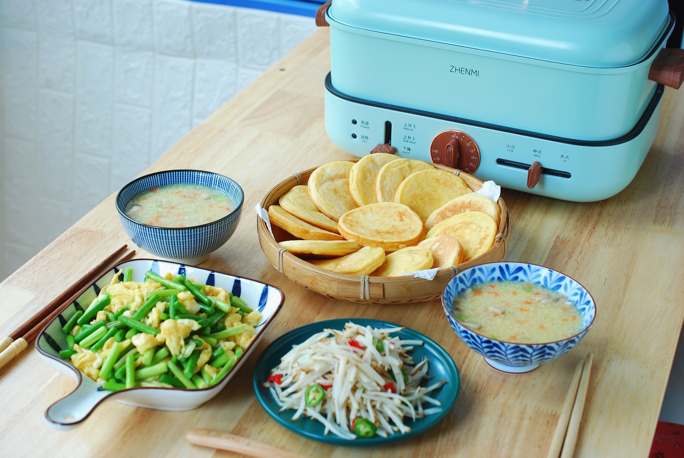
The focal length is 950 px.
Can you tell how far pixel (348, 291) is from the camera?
81.8 cm.
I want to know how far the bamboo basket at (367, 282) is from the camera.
80.8 cm.
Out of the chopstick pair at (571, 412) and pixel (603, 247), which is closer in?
The chopstick pair at (571, 412).
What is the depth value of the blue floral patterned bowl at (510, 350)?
72.4 cm.
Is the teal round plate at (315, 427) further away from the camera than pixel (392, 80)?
Nope.
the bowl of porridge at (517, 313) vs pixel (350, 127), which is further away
Pixel (350, 127).
